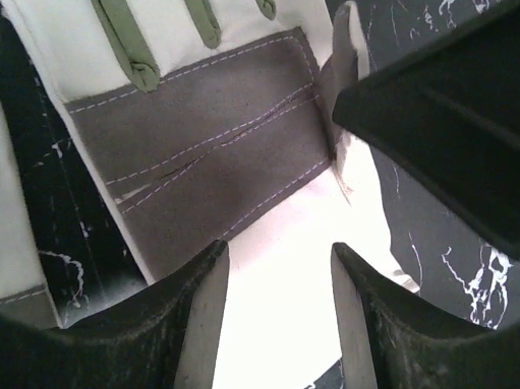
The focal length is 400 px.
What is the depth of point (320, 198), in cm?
19.9
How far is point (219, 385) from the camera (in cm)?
18.5
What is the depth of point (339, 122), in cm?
13.9
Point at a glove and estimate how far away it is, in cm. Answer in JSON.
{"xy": [192, 80], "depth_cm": 16.7}
